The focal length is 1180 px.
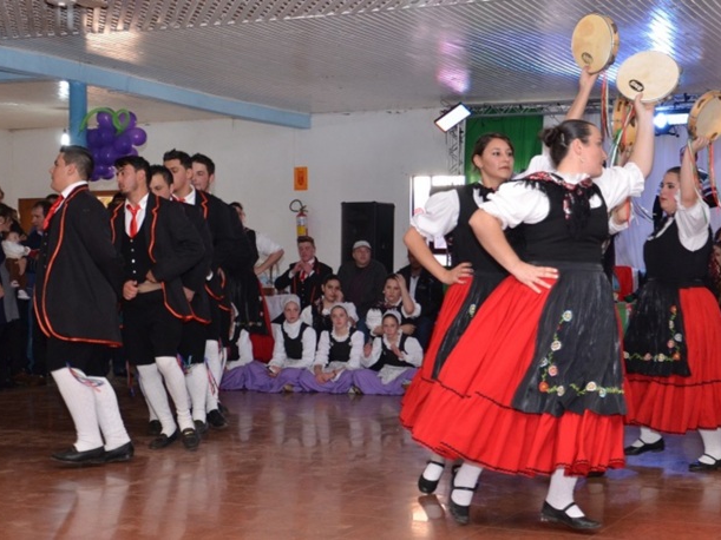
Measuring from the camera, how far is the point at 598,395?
4111 millimetres

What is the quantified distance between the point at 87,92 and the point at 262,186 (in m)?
3.52

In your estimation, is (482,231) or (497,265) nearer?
(482,231)

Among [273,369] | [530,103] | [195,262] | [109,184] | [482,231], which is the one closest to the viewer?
[482,231]

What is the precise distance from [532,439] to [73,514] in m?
1.85

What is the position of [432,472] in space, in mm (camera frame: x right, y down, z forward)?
(304, 855, 4960)

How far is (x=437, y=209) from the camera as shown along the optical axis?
16.4 feet

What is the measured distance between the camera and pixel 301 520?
456cm

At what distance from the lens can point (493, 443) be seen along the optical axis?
4114 mm

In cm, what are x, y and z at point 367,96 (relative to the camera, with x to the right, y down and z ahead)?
(9, -206, 1394)

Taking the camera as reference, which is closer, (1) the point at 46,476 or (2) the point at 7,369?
(1) the point at 46,476

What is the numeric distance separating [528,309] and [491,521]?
0.89 meters

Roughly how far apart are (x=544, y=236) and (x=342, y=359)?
5.59 metres

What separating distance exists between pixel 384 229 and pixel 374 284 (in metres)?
3.81

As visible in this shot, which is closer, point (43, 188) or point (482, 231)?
point (482, 231)

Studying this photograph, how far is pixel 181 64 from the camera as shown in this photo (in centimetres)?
1172

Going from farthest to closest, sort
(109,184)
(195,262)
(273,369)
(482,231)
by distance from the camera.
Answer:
1. (109,184)
2. (273,369)
3. (195,262)
4. (482,231)

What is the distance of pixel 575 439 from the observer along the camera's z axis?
13.4 feet

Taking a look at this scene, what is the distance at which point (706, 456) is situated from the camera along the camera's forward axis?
18.5 ft

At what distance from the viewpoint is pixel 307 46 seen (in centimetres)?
1070

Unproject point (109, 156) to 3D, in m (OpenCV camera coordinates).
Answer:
(-2.38, -1.08, 11.30)

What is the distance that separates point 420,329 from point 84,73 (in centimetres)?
450

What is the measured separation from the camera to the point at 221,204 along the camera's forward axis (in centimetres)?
701
